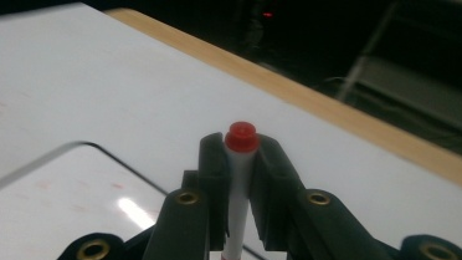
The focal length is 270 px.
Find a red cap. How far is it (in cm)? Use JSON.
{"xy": [241, 136], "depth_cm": 8.9}
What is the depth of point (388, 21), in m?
1.259
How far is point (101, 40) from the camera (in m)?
0.381
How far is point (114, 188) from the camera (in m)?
0.203
